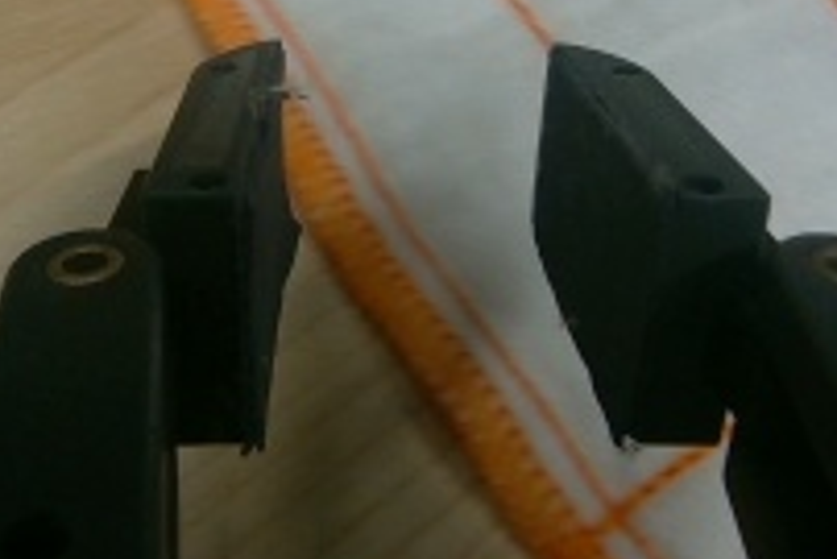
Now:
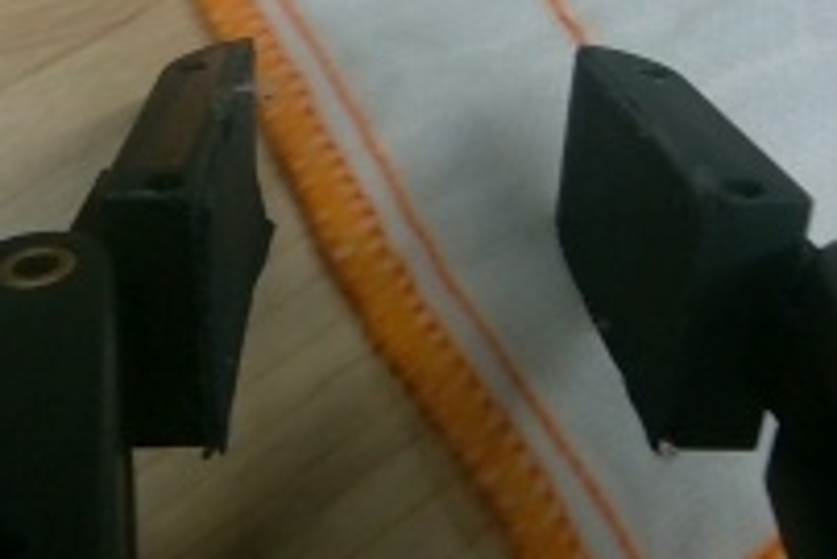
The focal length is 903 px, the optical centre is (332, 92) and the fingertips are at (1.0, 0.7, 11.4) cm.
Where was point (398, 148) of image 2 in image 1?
[368, 125]
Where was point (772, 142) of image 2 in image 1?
[703, 104]
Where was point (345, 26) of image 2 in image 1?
[319, 20]
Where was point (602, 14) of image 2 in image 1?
out of view
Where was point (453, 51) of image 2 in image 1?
[415, 36]
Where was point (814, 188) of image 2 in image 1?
[761, 171]
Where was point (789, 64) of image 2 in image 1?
[718, 31]
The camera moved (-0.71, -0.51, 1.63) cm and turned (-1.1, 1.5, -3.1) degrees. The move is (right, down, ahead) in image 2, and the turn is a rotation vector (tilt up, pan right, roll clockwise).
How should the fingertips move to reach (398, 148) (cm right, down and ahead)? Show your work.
In image 1: (368, 125)
Lens distortion: small
Without the rotation = (368, 125) rotated by (1.1, -1.5, 3.1) degrees = (343, 109)
Parallax in x = 343 − 398 = -55 px
Pixels from centre = 343 − 332 = 11 px
Depth = (focal length × move right − pixels from centre × move ahead) ÷ parallax = (903 × (-0.71) − 11 × 1.63) ÷ (-55) = (-641.13 − 17.93) ÷ (-55) = -659.06 ÷ (-55) = 12.0 cm
Right of the camera = (x − centre x) × depth ÷ focal length = (398 − 332) × 12.0 ÷ 903 = 0.9 cm
Down from the camera = (y − centre y) × depth ÷ focal length = (148 − 92) × 12.0 ÷ 903 = 0.7 cm
Offset = (right, down, depth) − fingertips = (0.9, 0.7, 12.0) − (1.0, 0.7, 11.4) = (-0.1, 0.0, 0.6) cm
Between the fingers? maybe
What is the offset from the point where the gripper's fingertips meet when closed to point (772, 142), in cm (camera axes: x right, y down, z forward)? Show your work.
In image 1: (703, 104)
Lens distortion: small
Without the rotation = (703, 104) rotated by (1.1, -1.5, 3.1) degrees = (675, 106)
Parallax in x = 675 − 772 = -97 px
Pixels from centre = 675 − 332 = 343 px
Depth = (focal length × move right − pixels from centre × move ahead) ÷ parallax = (903 × (-0.71) − 343 × 1.63) ÷ (-97) = (-641.13 − 559.09) ÷ (-97) = -1200.22 ÷ (-97) = 12.4 cm
Right of the camera = (x − centre x) × depth ÷ focal length = (772 − 332) × 12.4 ÷ 903 = 6.0 cm
Down from the camera = (y − centre y) × depth ÷ focal length = (142 − 92) × 12.4 ÷ 903 = 0.7 cm
Offset = (right, down, depth) − fingertips = (6.0, 0.7, 12.4) − (1.0, 0.7, 11.4) = (5.0, 0.0, 1.0) cm
Between the fingers? no
